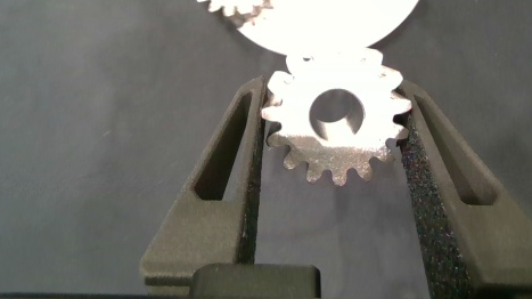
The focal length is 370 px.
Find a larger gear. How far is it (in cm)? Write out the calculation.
Position in the image: (335, 143)
Opposite edges: (331, 52), (343, 184)
Apparent span = √((343 - 331)² + (184 - 52)²) = 133 px
Real span ≈ 3.7 cm
Distance from the camera = focal length · real span / apparent span = 370 · 3.7 / 133 = 10.3 cm
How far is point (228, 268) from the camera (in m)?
0.061
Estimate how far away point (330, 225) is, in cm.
22.2
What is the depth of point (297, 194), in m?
0.223
